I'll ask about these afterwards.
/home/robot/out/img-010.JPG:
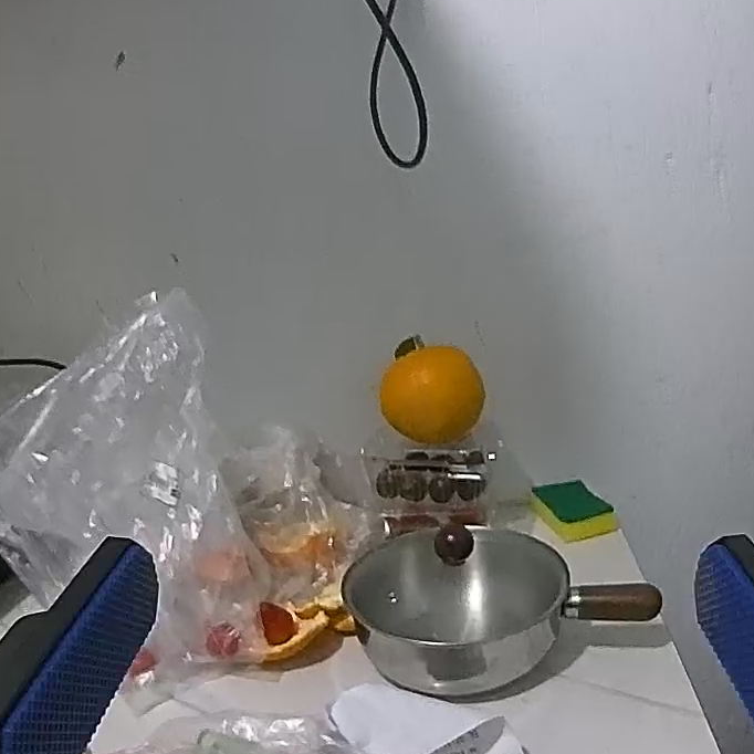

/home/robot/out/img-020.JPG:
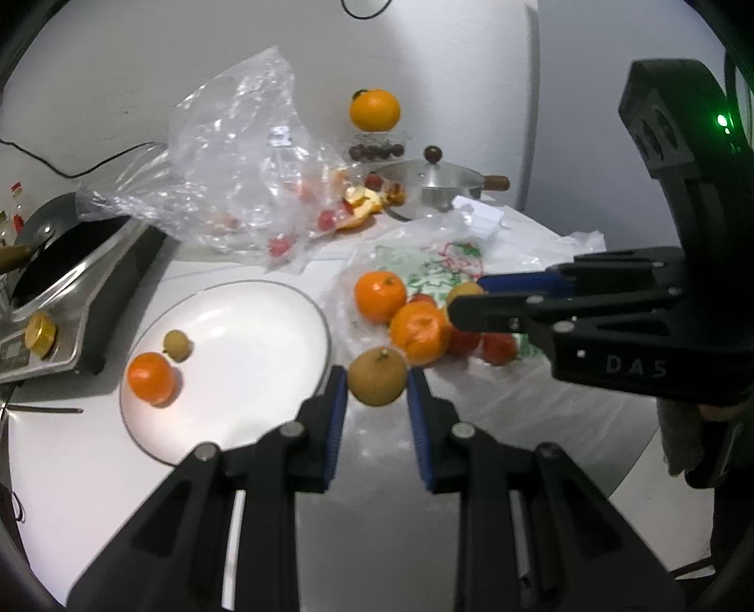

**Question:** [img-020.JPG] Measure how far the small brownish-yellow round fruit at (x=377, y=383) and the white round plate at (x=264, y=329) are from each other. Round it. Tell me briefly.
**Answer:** The distance is about 15 cm.

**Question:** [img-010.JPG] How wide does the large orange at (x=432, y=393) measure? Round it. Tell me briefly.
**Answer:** I'd estimate 10 cm.

